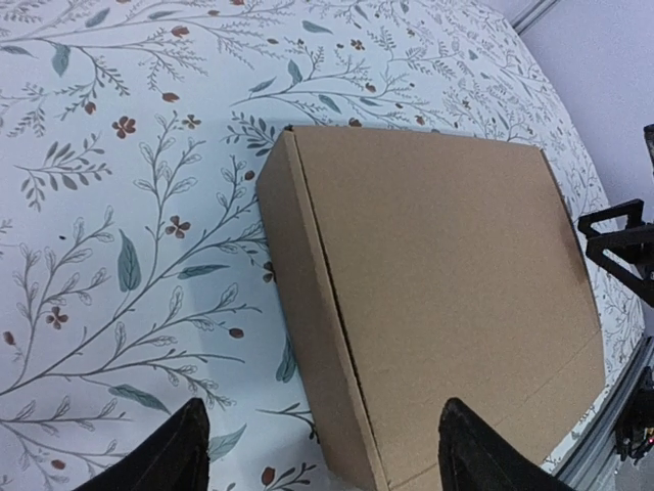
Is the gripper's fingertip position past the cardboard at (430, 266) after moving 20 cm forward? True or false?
True
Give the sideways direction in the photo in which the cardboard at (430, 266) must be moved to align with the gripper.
Left
